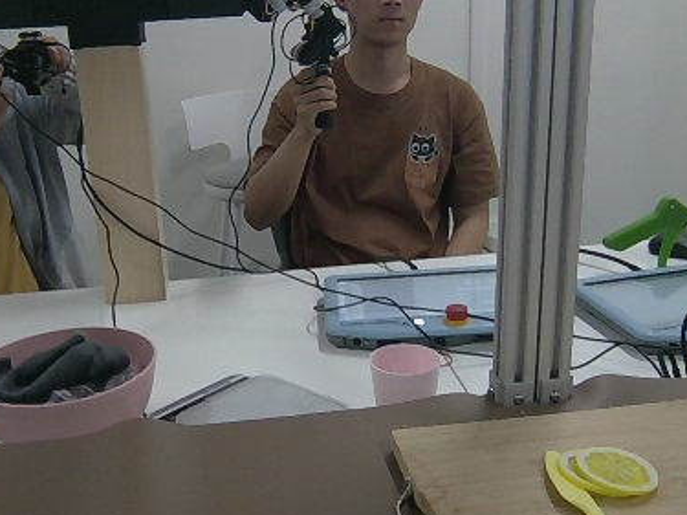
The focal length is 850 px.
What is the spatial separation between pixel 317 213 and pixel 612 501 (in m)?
1.257

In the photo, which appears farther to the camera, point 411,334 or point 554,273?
point 411,334

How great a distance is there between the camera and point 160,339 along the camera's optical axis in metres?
1.180

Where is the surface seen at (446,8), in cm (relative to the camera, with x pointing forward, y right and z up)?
(258.9, 30.7, 74.9)

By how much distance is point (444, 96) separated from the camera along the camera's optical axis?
178.0 centimetres

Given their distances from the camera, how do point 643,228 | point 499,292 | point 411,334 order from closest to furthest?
1. point 499,292
2. point 411,334
3. point 643,228

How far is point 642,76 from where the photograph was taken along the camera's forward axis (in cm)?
273.2

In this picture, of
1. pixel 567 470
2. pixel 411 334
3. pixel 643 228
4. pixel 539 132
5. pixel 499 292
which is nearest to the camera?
pixel 567 470

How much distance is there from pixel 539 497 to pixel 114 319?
2.654 ft

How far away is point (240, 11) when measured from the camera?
1220 mm

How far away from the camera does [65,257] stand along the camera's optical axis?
1.630 m

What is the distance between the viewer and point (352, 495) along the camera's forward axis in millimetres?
640

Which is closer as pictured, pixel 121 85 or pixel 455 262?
pixel 121 85

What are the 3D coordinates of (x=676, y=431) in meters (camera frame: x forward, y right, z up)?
(0.683, 0.262, -0.137)

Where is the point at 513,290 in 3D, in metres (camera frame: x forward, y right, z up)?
(0.721, 0.142, -0.028)

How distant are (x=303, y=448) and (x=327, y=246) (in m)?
1.131

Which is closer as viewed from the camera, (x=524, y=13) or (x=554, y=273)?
(x=524, y=13)

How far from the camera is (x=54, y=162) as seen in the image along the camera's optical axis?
160.6 centimetres

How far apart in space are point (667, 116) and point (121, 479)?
8.281 ft

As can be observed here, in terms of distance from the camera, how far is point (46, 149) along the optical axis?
1583mm

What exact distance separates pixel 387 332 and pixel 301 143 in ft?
1.952

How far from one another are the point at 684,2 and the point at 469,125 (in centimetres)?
128.7

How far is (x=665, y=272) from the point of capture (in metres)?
1.279
